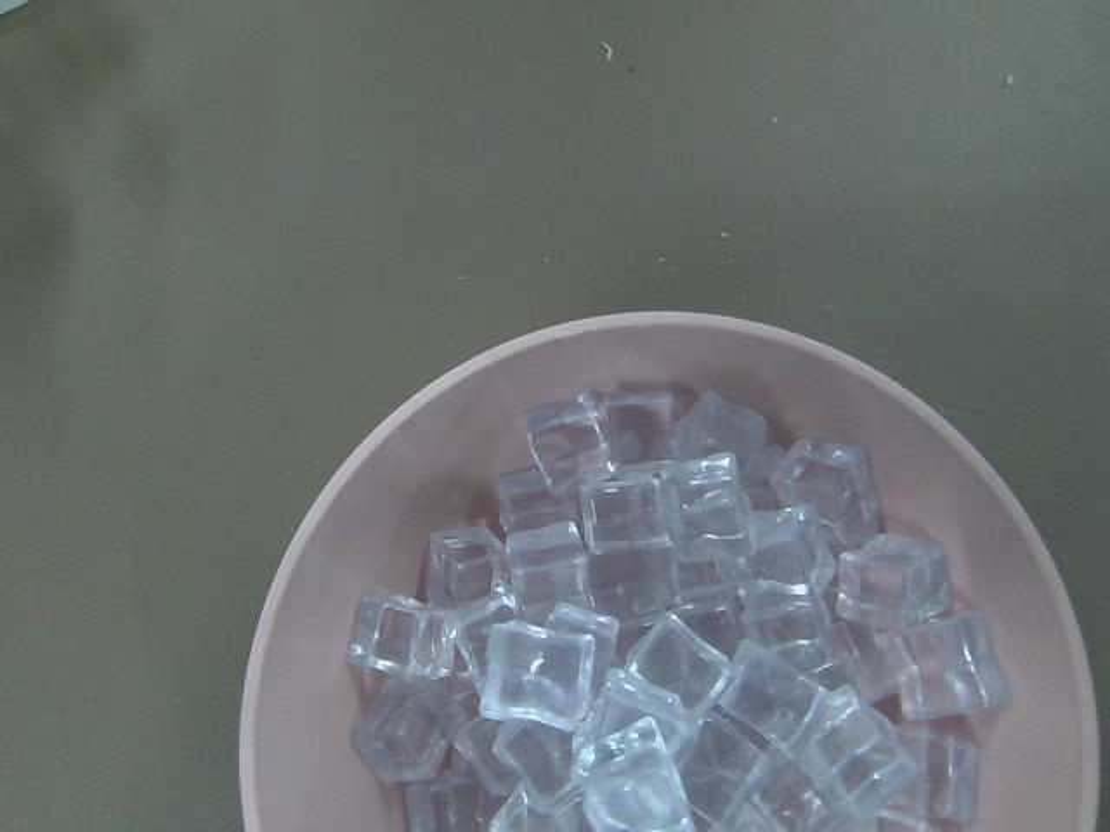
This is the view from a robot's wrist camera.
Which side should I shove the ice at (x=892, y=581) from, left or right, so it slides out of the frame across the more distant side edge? Right.
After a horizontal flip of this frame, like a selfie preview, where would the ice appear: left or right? Left.
